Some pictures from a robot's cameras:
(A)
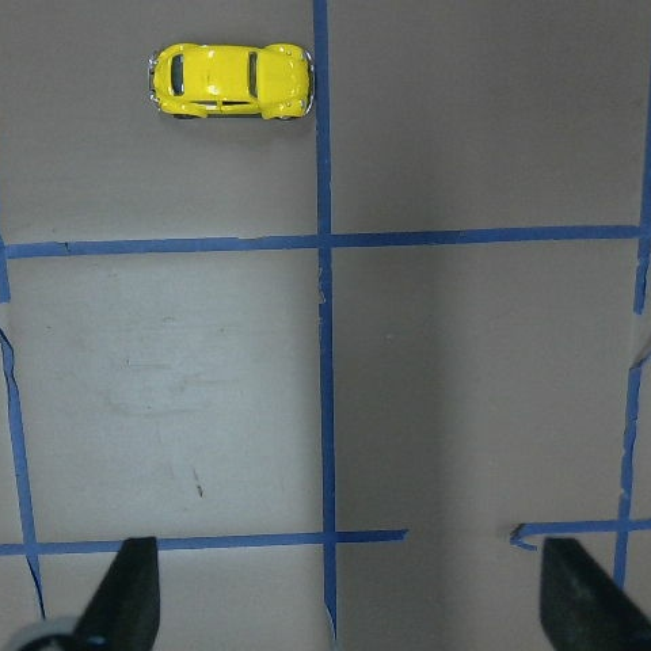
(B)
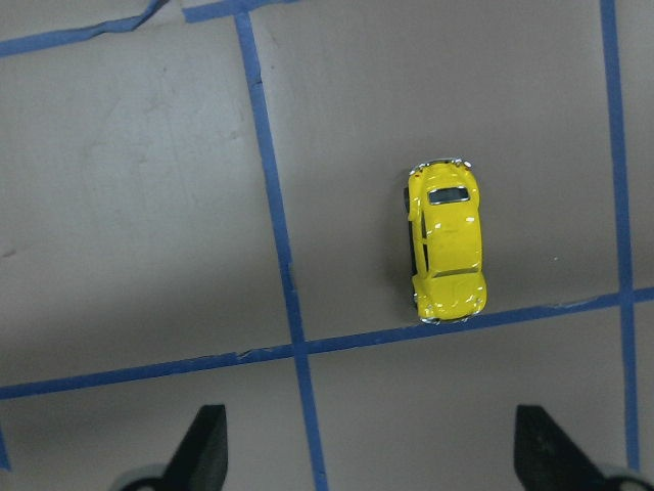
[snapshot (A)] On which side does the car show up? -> Left.
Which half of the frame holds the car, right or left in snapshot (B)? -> Right.
